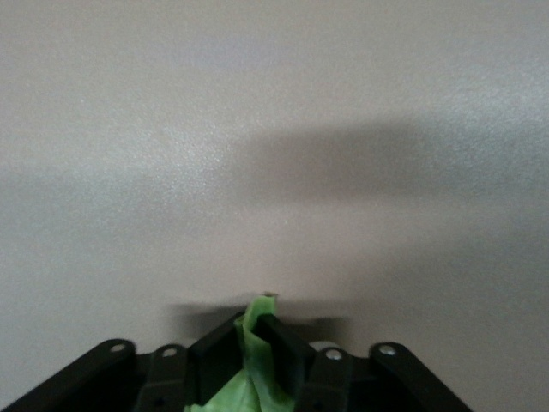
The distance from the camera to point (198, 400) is 8.5 centimeters.
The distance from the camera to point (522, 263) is 13.4 centimeters.
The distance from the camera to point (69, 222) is 14.8 centimeters.
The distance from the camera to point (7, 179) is 14.7 centimeters.
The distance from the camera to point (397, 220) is 13.6 centimeters.
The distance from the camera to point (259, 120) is 13.5 centimeters.
